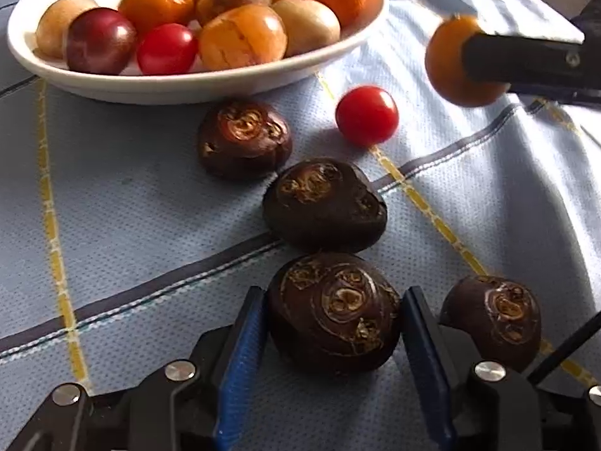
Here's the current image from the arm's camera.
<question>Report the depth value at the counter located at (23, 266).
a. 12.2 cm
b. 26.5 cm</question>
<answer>a. 12.2 cm</answer>
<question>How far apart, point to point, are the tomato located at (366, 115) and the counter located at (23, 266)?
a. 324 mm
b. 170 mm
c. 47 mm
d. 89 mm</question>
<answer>b. 170 mm</answer>
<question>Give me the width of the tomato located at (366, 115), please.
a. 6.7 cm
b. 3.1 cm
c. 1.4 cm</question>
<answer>b. 3.1 cm</answer>
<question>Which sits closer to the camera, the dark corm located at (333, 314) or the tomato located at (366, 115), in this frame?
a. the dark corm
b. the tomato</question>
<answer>a. the dark corm</answer>
